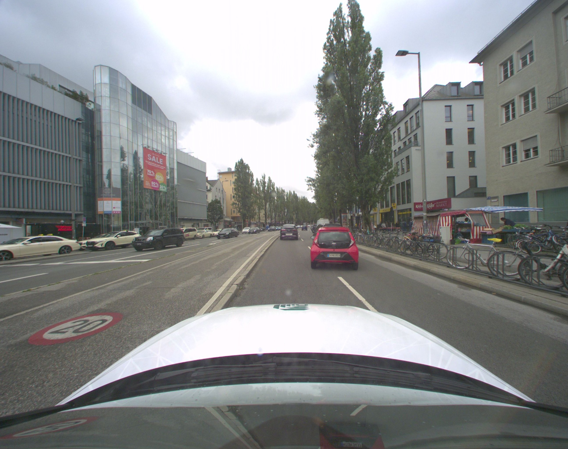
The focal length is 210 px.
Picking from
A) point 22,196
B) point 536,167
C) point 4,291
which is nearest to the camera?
point 4,291

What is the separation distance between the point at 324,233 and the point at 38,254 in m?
18.9

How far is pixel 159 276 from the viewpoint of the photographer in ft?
20.6

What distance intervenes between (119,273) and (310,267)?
20.7 ft

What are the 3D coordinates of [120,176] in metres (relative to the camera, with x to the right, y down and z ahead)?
(-24.96, -6.93, 31.67)

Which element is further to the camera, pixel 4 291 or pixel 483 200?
pixel 483 200

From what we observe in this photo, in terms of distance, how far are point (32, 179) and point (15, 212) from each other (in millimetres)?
4336

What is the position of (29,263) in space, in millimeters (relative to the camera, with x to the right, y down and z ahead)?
(-13491, 2097, 11109)

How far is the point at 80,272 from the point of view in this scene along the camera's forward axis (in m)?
8.06

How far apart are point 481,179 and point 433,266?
112 ft

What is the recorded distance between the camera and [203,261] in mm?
8802

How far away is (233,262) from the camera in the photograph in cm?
830

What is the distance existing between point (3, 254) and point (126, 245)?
312 inches

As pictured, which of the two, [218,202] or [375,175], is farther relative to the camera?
[218,202]

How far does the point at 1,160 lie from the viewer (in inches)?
947

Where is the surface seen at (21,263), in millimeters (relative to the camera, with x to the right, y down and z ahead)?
(-14467, 2164, 11532)

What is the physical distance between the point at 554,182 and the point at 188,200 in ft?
195

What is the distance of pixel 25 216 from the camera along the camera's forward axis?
26218 millimetres

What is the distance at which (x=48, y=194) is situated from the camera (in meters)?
28.3

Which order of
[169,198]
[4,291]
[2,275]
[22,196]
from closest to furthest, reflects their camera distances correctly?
[4,291] → [2,275] → [22,196] → [169,198]

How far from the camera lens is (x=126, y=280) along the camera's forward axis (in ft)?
19.3

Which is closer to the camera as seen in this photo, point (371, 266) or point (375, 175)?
point (371, 266)

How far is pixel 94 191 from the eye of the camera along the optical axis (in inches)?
1323
